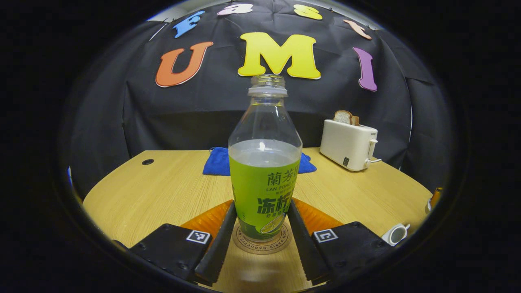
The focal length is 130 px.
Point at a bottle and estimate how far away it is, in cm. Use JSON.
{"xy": [265, 143], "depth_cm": 8.4}
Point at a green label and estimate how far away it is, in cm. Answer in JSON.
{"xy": [263, 184], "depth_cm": 8.6}
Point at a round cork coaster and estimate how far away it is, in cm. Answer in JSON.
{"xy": [272, 246], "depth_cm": 12.1}
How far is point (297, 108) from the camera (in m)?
0.437
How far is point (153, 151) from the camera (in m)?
0.437
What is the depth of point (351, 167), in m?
0.314
